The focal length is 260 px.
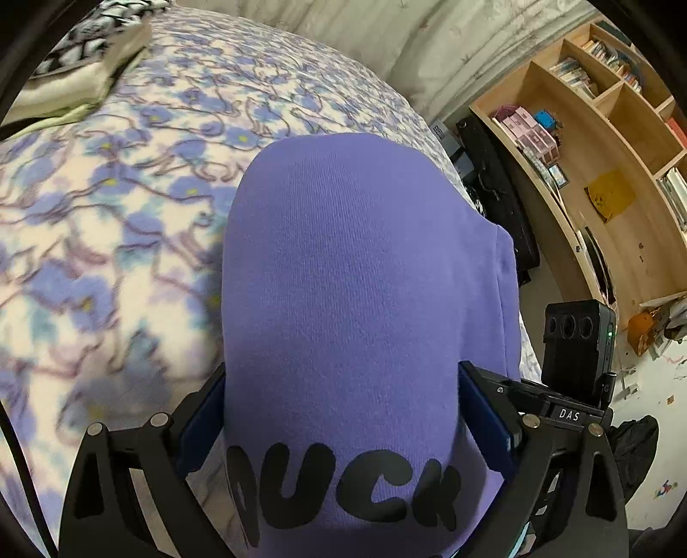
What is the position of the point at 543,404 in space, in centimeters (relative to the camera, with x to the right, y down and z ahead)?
(12.4, 7.0, 11.6)

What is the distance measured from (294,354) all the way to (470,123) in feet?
4.36

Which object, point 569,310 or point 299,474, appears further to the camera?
point 569,310

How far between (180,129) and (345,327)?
302mm

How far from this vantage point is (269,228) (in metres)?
0.11

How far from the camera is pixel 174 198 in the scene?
0.19 meters

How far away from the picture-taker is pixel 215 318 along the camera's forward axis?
0.18 metres

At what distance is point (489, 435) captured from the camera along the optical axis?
7.3 cm

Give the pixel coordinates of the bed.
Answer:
[107, 241]

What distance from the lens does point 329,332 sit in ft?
0.30

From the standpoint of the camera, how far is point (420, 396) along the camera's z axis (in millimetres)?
87

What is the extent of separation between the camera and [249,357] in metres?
0.09

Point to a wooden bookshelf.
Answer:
(601, 171)

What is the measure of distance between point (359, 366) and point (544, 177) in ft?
3.65

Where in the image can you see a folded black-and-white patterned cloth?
[86,47]

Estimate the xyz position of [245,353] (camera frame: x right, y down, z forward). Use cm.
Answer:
(-3.7, 2.4, 9.5)

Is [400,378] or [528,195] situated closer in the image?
[400,378]

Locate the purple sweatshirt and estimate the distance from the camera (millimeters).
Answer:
[343,278], 100 millimeters

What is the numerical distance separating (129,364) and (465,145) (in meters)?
1.33

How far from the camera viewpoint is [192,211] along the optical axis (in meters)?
0.20
